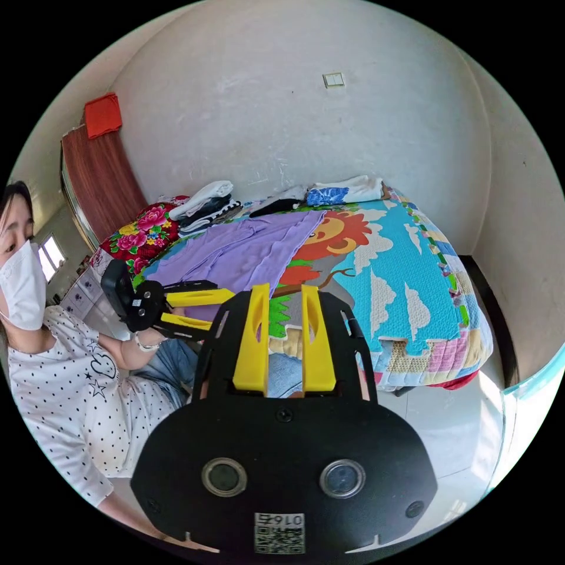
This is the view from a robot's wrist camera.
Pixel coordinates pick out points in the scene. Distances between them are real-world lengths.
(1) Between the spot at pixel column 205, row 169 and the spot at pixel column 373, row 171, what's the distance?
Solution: 118.5 cm
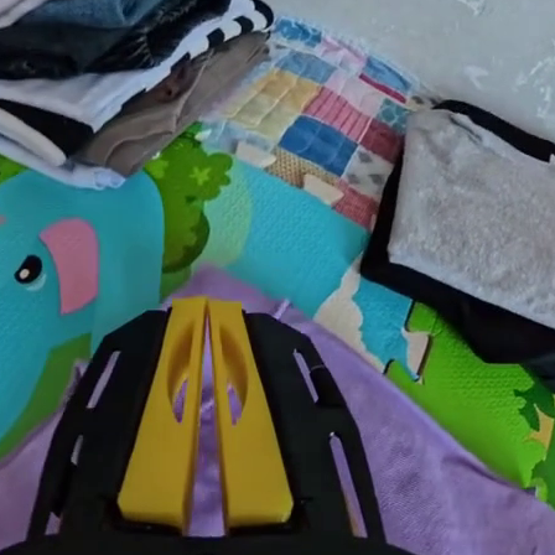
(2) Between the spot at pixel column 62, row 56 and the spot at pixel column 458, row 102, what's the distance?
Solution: 45.1 cm
